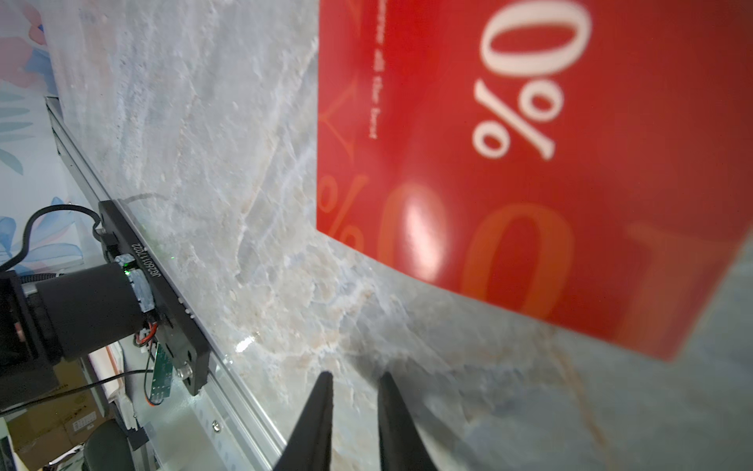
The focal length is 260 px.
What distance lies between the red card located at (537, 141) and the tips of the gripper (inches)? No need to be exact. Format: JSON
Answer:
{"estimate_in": 3}
